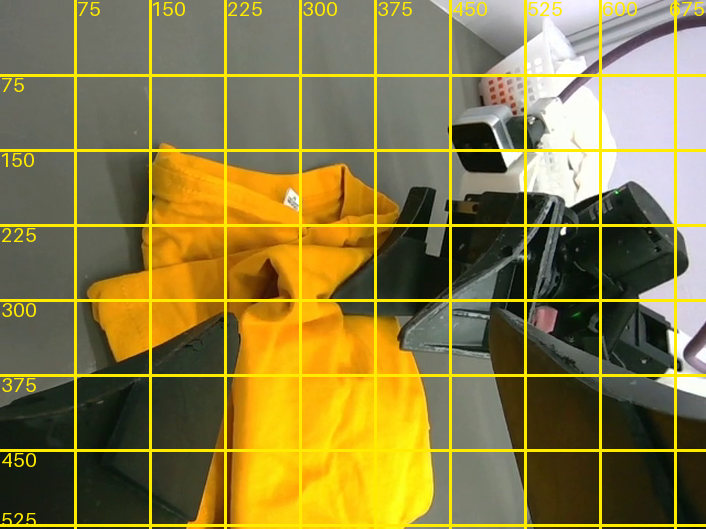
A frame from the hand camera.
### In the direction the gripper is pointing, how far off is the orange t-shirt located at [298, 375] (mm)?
23 mm

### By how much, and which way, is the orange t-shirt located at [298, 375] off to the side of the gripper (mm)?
Left 34 mm

